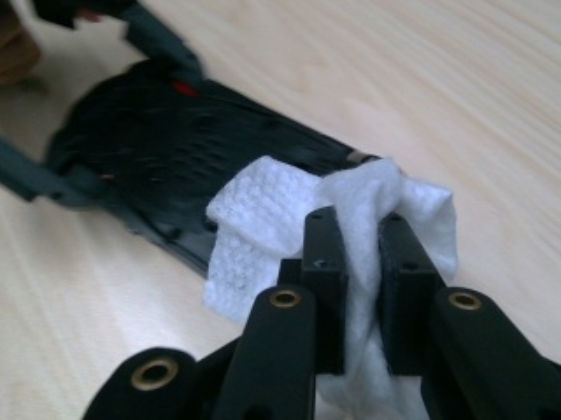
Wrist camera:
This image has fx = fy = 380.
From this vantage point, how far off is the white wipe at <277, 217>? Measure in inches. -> ~4 in.
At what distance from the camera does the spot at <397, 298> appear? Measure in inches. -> ~3 in.
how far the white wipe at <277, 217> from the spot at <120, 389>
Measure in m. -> ~0.05 m.
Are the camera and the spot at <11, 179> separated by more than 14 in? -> No.
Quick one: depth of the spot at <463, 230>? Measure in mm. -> ~150 mm.
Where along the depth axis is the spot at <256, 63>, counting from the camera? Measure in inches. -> ~9 in.
